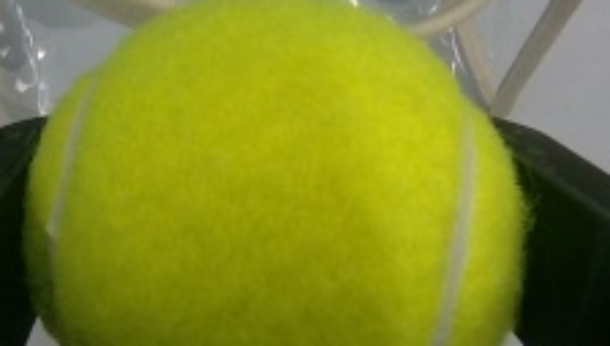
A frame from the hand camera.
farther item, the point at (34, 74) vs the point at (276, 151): The point at (34, 74).
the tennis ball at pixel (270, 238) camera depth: 0.065 metres.
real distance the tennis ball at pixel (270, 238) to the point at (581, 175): 0.048 metres.
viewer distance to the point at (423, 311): 0.069 metres.
